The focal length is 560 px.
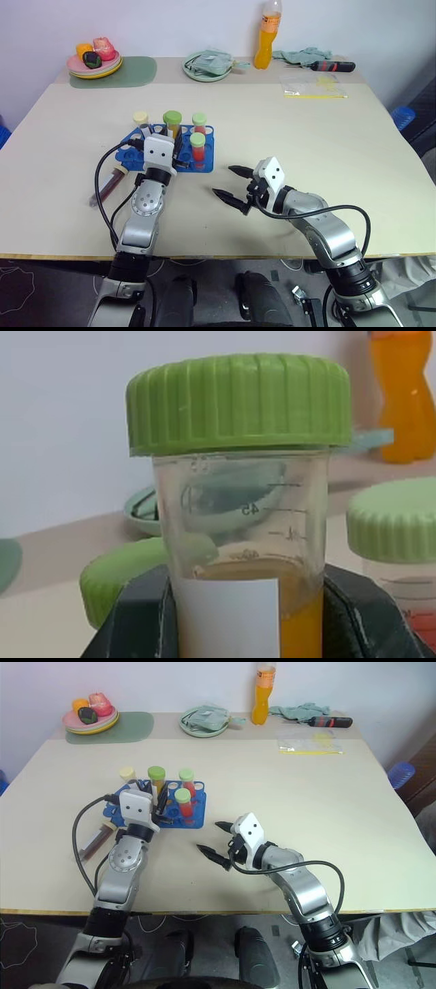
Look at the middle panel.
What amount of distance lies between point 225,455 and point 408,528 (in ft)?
0.243

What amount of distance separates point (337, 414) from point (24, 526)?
23.69 inches

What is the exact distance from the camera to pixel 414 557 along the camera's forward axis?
0.134 metres

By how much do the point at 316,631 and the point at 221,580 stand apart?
0.017 m

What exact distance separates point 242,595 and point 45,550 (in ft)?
1.674

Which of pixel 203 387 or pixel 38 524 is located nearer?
pixel 203 387

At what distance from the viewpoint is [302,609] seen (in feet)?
0.257

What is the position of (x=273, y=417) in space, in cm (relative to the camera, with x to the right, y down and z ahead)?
(0.7, -1.0, 7.2)

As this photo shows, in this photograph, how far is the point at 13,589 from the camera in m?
0.463

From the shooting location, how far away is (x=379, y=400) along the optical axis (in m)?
0.639

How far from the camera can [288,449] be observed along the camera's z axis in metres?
0.077

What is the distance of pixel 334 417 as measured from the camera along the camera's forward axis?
0.078m

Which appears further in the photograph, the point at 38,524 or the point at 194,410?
the point at 38,524

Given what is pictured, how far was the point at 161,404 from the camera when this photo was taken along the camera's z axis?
0.075m

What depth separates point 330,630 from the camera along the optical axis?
3.12 inches

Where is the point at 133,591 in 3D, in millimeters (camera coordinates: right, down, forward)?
(-13, 14, 82)

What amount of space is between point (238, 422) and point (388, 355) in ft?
1.885

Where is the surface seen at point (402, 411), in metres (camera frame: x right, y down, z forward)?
(0.196, -0.088, 0.614)

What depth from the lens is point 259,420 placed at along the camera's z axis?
72 millimetres
